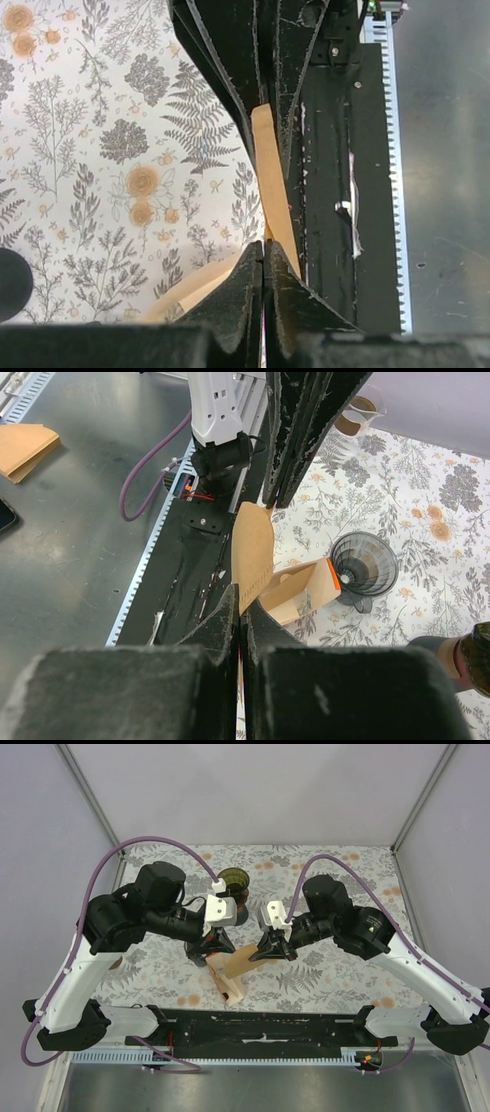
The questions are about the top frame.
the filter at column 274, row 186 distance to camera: 15.1 cm
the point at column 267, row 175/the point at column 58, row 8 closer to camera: The point at column 267, row 175
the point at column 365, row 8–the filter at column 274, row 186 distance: 50.6 cm
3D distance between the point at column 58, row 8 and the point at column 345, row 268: 52.0 cm
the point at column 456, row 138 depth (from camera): 54.1 cm
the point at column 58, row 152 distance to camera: 55.4 cm
